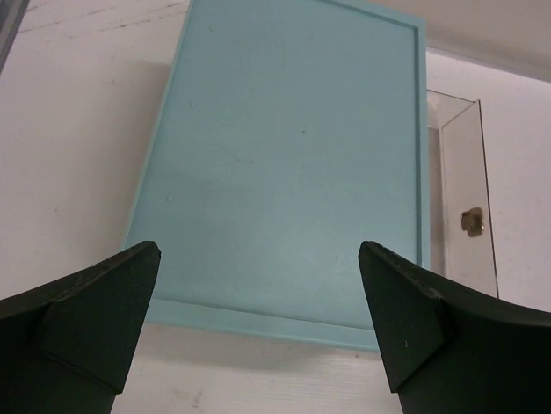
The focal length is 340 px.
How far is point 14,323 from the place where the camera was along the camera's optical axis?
66 millimetres

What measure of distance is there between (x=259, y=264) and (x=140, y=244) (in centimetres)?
12.1

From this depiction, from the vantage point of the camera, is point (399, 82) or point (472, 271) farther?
point (472, 271)

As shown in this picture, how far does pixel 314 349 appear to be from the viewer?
38.9cm

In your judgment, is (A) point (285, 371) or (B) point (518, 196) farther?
(B) point (518, 196)

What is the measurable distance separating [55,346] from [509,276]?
0.551 m

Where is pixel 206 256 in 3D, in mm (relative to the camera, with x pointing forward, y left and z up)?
(238, 48, -34)

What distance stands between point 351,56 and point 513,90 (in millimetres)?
442

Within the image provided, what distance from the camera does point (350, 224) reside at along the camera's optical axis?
270 millimetres

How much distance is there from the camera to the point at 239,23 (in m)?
0.305

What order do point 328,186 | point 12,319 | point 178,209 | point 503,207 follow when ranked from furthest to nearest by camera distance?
point 503,207 > point 328,186 > point 178,209 > point 12,319

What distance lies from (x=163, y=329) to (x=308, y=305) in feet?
0.641

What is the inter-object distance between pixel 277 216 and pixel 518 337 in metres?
0.208

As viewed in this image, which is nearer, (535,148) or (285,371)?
(285,371)

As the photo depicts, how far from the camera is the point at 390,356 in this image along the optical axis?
0.113 meters

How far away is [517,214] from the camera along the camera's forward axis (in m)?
0.510

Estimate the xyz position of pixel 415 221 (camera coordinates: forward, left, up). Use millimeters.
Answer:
(283, -116, -12)

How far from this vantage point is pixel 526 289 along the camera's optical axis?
47.3 cm

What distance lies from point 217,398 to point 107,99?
1.227ft

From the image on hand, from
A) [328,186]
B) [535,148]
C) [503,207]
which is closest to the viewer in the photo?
[328,186]

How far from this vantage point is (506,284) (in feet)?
1.539

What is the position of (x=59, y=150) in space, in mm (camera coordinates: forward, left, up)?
(398, 252, 65)

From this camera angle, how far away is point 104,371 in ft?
0.325
